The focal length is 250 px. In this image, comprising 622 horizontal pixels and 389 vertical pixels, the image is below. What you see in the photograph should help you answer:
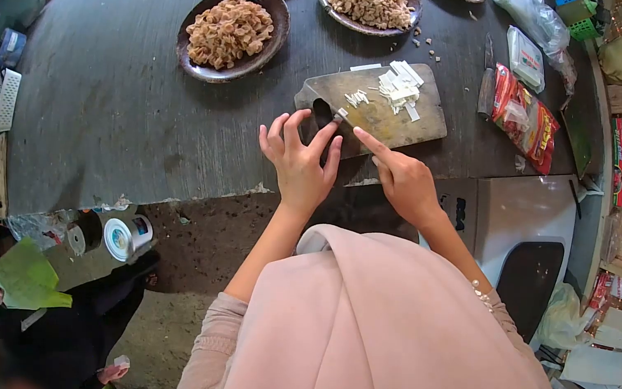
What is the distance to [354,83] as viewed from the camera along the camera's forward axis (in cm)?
35.6

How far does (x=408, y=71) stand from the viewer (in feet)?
1.163

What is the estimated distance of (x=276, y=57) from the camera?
35.8cm

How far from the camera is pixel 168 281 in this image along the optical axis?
4.455 feet

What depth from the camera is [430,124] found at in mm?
369

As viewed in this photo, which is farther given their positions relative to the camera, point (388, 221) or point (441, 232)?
point (388, 221)

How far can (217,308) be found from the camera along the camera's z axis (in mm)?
327

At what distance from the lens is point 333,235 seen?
258 millimetres

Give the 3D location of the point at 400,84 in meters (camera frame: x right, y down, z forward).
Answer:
(0.140, -0.175, 0.356)

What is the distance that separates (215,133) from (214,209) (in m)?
1.037

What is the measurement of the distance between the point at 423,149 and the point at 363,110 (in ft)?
0.410

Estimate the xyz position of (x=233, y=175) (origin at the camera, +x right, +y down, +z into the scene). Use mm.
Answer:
(-119, -30, 378)

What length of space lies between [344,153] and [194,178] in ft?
0.784

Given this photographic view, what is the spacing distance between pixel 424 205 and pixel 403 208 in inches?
1.18

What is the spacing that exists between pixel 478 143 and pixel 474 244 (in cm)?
32.2

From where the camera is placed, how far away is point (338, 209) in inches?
25.10

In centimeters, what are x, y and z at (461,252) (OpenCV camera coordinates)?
(21.3, 8.2, 30.7)

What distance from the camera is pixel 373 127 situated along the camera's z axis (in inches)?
14.40

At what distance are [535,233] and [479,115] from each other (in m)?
0.478

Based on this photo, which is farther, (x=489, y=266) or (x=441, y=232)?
(x=489, y=266)

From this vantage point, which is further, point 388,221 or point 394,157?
point 388,221
